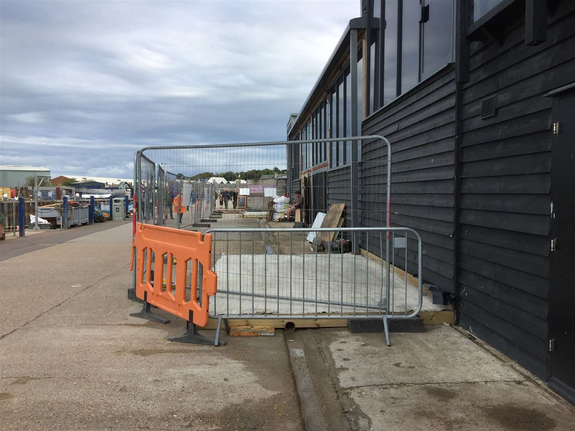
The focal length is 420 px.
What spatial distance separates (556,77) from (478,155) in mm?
1300

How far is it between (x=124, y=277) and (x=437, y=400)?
22.8 feet

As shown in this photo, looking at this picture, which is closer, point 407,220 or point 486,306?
point 486,306

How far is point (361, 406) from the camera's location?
334cm

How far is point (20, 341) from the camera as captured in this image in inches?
190

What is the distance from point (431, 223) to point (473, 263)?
1.23 meters

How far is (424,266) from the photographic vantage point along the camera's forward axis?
6246 mm

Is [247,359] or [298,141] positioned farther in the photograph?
[298,141]

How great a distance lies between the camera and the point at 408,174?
6.97 meters

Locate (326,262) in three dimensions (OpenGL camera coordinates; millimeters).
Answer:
(738, -897, -7949)

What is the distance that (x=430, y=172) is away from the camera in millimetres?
6027

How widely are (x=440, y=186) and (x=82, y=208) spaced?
21.8 metres

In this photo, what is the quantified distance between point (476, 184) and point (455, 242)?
79 centimetres

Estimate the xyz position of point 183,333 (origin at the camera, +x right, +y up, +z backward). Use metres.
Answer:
(-1.27, -1.44, -5.13)

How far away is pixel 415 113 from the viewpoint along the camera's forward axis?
21.7ft

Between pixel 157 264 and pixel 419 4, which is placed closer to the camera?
pixel 157 264

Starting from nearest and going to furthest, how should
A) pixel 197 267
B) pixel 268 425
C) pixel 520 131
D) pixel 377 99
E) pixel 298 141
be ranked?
pixel 268 425, pixel 520 131, pixel 197 267, pixel 298 141, pixel 377 99

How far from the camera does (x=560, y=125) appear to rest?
3.44m

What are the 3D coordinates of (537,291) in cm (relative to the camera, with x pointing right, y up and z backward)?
(224, -68, -375)

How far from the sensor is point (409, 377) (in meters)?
3.84

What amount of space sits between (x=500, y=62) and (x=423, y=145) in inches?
80.3

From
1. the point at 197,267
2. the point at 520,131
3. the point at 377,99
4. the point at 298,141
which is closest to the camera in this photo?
the point at 520,131

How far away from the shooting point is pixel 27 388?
365 centimetres
